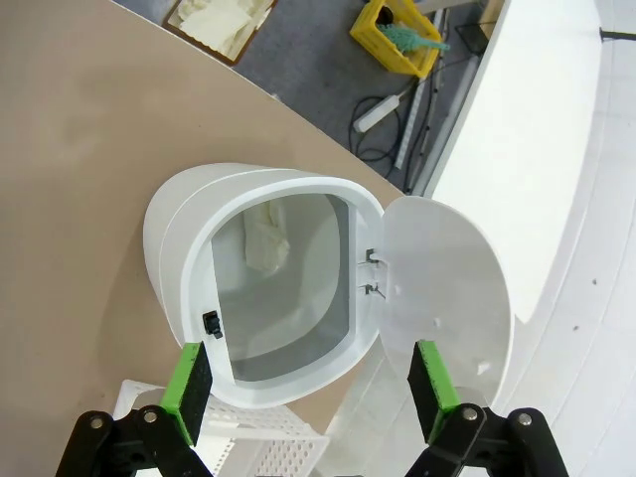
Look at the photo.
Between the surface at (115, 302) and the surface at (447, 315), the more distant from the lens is the surface at (115, 302).
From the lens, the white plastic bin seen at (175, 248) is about 6.5 in away.
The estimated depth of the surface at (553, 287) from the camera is 43.9 in.
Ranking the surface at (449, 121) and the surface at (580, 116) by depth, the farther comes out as the surface at (449, 121).
